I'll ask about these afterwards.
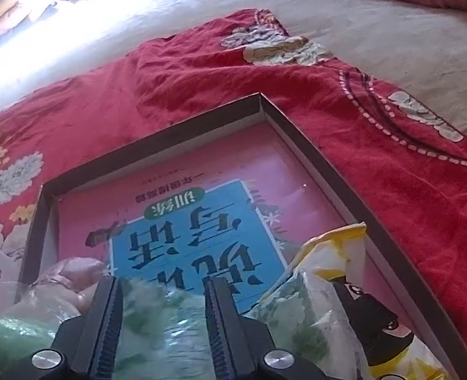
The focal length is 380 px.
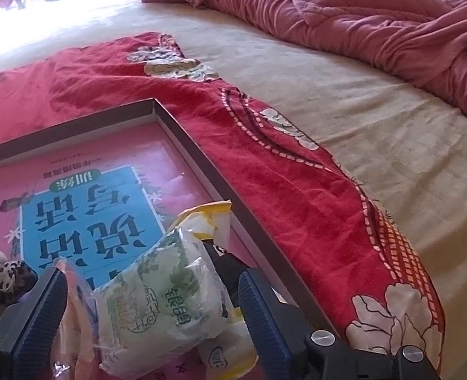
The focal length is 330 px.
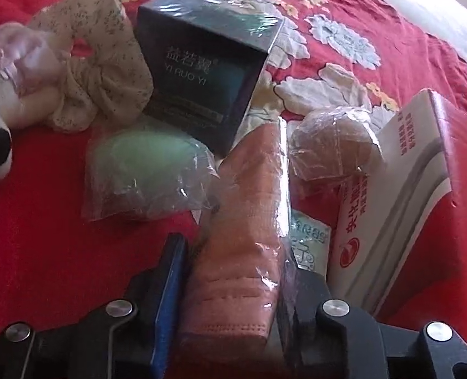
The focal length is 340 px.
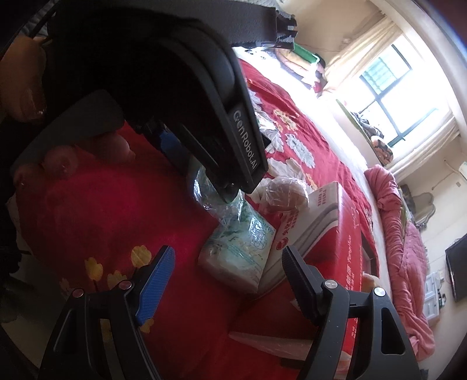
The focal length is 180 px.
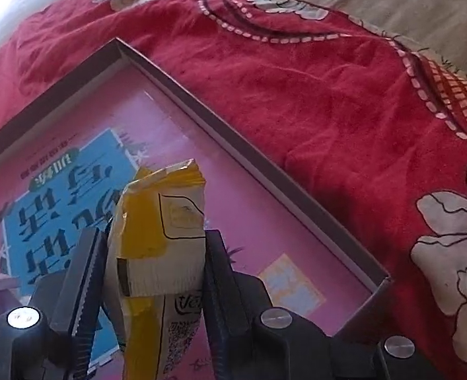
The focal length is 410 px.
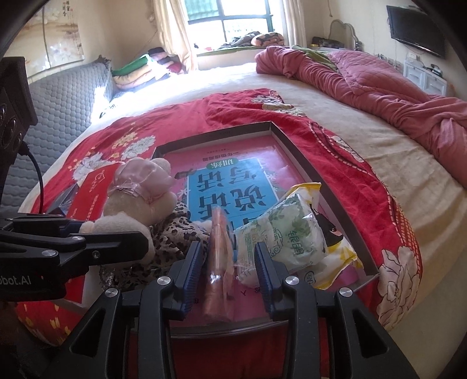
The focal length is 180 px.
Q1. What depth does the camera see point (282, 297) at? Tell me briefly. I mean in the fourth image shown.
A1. Somewhere near 10.7 centimetres.

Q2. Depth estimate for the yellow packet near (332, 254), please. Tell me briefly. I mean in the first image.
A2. Close to 18.0 centimetres.

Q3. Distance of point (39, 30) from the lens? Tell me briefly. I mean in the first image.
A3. Maybe 140.1 centimetres.

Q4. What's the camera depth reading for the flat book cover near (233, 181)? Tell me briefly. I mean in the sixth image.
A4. About 25.2 centimetres from the camera.

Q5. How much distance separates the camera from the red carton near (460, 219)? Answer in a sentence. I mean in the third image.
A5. I'd say 10.4 centimetres.

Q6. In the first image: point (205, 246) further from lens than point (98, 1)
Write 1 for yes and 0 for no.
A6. 0

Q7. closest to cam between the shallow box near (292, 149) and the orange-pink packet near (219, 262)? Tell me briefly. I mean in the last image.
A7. The orange-pink packet, I think.

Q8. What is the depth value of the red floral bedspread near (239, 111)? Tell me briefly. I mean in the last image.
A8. Depth: 39.7 centimetres.

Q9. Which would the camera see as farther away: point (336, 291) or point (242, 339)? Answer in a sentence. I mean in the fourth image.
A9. Point (242, 339) is the more distant one.

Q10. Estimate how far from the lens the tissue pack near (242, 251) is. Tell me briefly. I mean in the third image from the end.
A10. Close to 13.4 centimetres.

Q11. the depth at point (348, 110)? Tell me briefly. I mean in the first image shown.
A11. Somewhere near 31.6 centimetres.

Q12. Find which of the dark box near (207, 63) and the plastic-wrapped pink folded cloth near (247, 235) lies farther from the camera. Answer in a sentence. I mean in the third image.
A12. The dark box lies farther out.

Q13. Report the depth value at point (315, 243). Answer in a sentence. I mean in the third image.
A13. The depth is 15.2 centimetres.

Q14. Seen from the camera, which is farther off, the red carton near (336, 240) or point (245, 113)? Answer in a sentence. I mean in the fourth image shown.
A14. The red carton near (336, 240) is further away.

